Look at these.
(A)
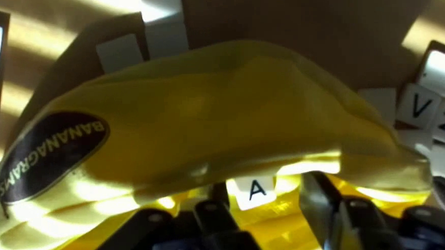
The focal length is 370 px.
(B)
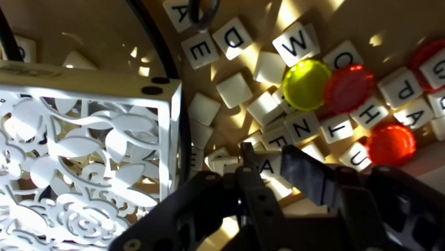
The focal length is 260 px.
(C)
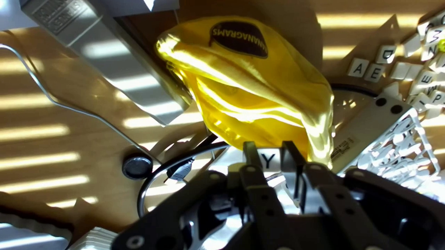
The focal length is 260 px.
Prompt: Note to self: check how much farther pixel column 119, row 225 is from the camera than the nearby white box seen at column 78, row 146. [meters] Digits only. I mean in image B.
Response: 0.03

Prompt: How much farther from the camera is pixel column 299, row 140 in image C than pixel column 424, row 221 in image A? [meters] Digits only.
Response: 0.13

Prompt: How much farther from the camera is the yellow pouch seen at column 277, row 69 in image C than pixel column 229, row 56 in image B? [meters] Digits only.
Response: 0.05

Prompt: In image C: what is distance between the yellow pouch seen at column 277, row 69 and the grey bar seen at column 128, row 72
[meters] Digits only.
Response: 0.11

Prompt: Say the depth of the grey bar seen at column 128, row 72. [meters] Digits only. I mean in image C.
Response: 0.18

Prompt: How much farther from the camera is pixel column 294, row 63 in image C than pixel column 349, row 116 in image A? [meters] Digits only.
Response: 0.08

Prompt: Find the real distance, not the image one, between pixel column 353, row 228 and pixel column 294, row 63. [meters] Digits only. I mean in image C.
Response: 0.17

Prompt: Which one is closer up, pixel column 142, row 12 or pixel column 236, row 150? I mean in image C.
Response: pixel column 142, row 12

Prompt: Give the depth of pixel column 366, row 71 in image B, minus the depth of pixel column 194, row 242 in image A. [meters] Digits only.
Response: 0.04

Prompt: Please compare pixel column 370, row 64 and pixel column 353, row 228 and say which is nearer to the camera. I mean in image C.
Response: pixel column 353, row 228

